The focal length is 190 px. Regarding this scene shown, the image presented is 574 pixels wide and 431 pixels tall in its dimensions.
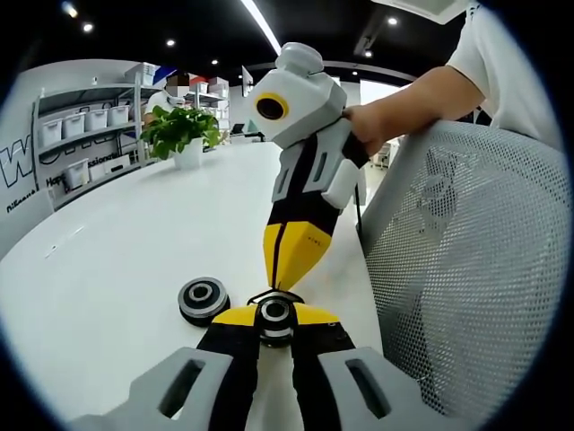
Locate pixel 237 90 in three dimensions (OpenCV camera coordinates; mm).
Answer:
(-1414, -3898, 4592)

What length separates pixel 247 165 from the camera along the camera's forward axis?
0.693 metres

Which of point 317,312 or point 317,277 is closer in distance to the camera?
point 317,312

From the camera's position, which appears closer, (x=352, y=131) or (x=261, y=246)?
(x=352, y=131)

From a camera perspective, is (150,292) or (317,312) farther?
(150,292)

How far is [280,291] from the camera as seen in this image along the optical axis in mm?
138

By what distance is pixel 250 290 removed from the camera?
0.540ft

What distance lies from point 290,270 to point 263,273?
7.3cm

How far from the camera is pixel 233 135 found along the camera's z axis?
74.29 inches

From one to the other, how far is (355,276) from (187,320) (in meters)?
0.161

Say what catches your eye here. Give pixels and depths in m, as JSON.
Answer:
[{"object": "leafy plant", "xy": [175, 130], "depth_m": 0.604}, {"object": "metal wheel", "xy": [275, 316], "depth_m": 0.122}, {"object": "white pot", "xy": [189, 155], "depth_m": 0.693}]

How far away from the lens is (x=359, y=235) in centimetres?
26.1

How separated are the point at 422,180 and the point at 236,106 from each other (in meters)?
5.900

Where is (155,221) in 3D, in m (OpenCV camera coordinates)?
(-0.233, 0.002, 0.287)

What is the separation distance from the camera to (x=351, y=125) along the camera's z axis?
0.126 metres

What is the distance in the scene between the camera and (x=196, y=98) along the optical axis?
2.683 meters

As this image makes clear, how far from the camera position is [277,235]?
136 mm

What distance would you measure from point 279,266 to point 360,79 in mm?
6341
